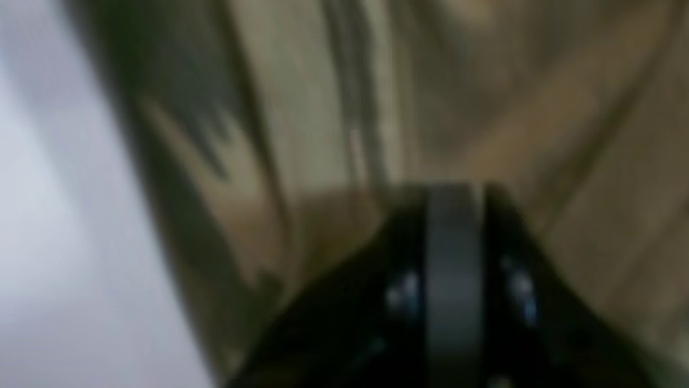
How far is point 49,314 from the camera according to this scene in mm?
117

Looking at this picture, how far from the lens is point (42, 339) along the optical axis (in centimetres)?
11.7

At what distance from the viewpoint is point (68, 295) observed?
0.119m

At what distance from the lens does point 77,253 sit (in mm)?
120

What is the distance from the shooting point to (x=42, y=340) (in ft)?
0.383
